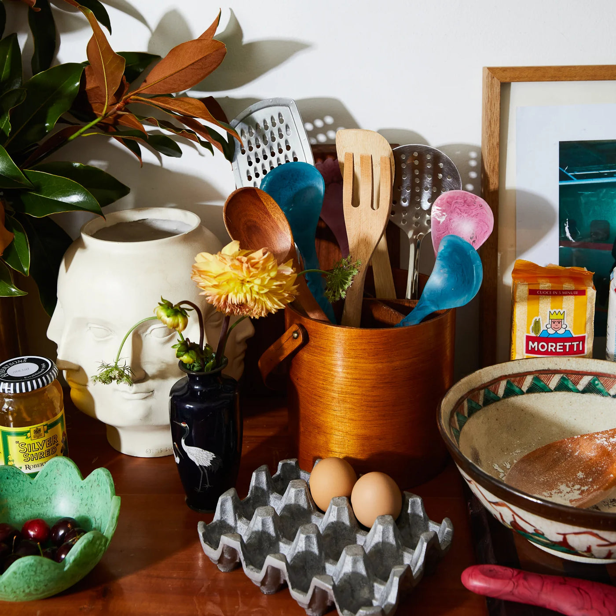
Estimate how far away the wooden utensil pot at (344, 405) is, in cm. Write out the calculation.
Endpoints: (259, 368), (453, 368)
Physical size ≈ 21.1 cm
Size in pixels = 453 − 259 = 194 px
Focal length ≈ 640 px
Distance from the camera = focal length × physical size ÷ size in pixels = 640 × 21.1 ÷ 194 = 69.6 cm
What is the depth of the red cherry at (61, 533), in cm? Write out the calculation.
Endpoints: (73, 518), (52, 543)
Physical size ≈ 3.2 cm
Size in pixels = √((73 − 52)² + (543 − 518)²) = 33 px
Distance from the camera = focal length × physical size ÷ size in pixels = 640 × 3.2 ÷ 33 = 62.1 cm
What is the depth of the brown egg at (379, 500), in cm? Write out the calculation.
Endpoints: (371, 472), (371, 527)
Physical size ≈ 5.4 cm
Size in pixels = 527 − 472 = 55 px
Distance from the camera = focal length × physical size ÷ size in pixels = 640 × 5.4 ÷ 55 = 62.8 cm
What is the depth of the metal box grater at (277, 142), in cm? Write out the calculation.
Endpoints: (258, 101), (258, 187)
Physical size ≈ 10.8 cm
Size in pixels = 187 − 101 = 86 px
Distance from the camera = focal length × physical size ÷ size in pixels = 640 × 10.8 ÷ 86 = 80.4 cm
